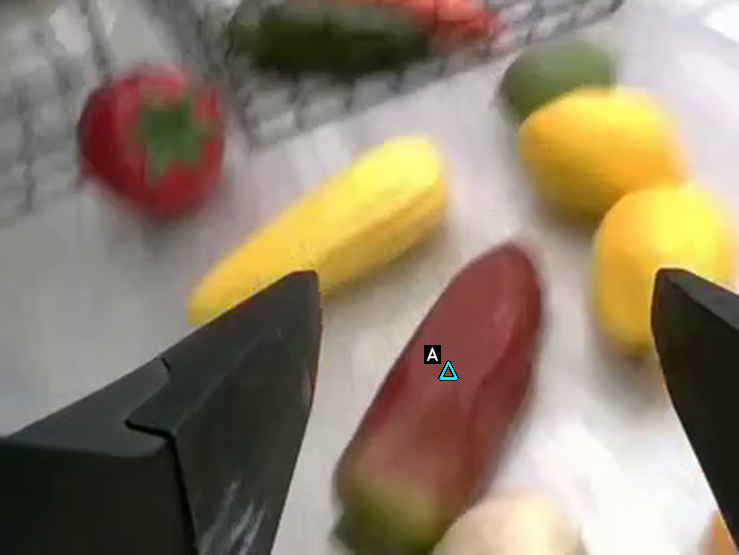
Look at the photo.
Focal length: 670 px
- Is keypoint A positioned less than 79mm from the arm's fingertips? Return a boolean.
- False
